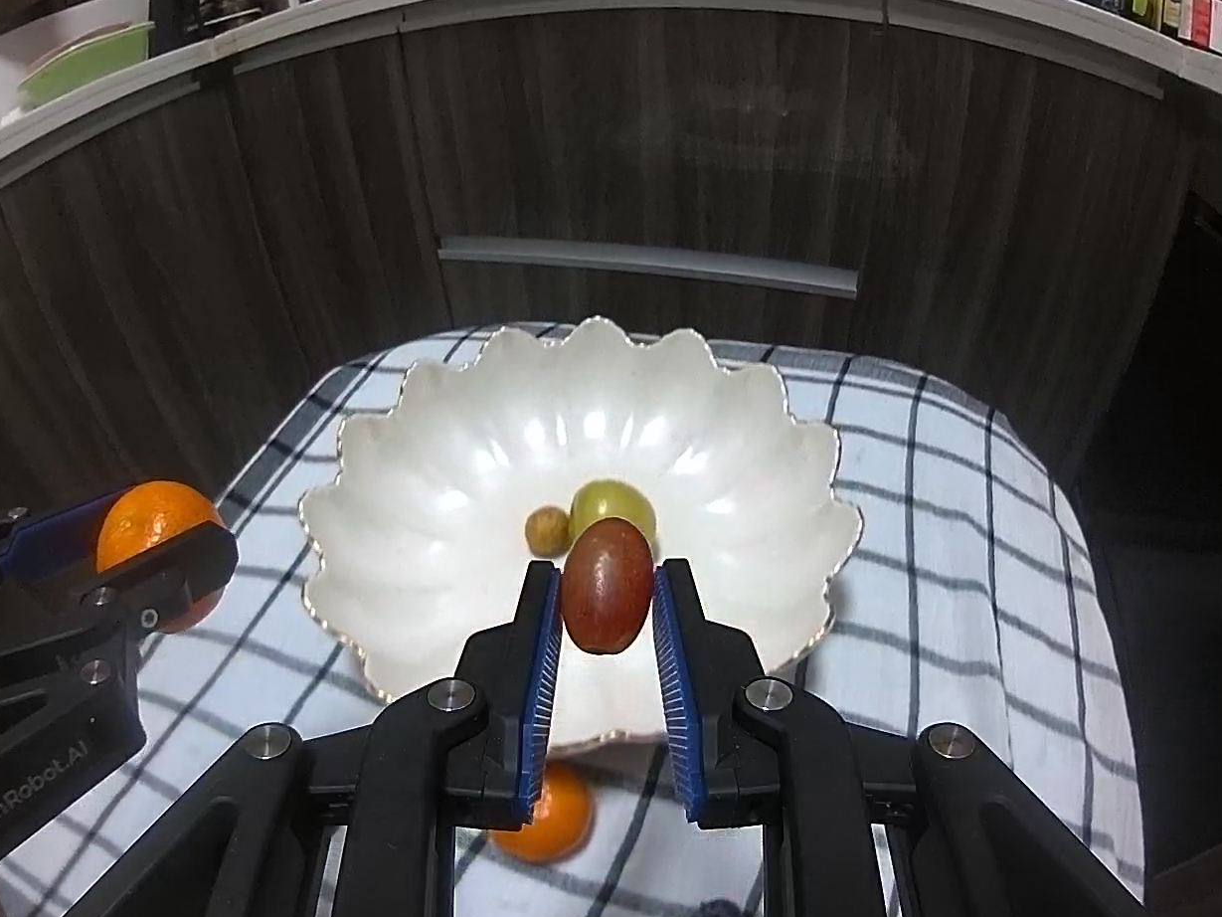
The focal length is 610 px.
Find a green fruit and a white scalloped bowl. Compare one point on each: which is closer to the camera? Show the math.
Green fruit: at (606, 497), depth ≈ 31.2 cm
White scalloped bowl: at (418, 528), depth ≈ 34.9 cm
Depths: 31.2 < 34.9
Closer: green fruit
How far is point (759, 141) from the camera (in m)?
0.630
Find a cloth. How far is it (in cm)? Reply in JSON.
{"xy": [970, 619], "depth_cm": 27.6}
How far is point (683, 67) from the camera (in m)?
0.599
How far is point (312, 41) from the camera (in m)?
0.673
